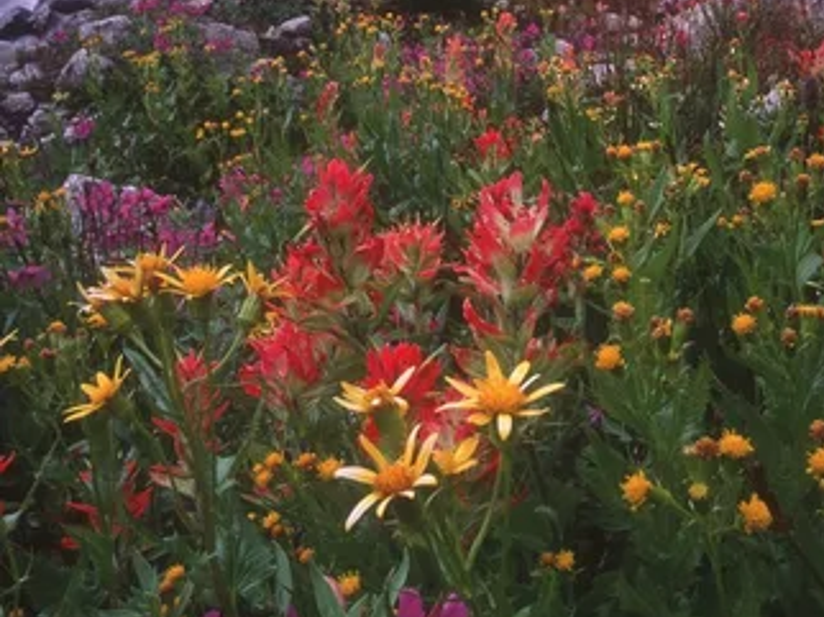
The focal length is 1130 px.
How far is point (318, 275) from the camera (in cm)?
41.9
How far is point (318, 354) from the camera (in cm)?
42.0
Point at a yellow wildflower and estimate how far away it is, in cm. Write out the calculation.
Pixel: (500, 398)
Edge pixels: (443, 405), (561, 385)
Apparent span = sqrt((561 - 443)**2 + (405 - 385)**2) = 120 px
Physical span ~ 3.6 cm
Depth = focal length * physical span / apparent span = 1130 * 3.6 / 120 = 33.9 cm
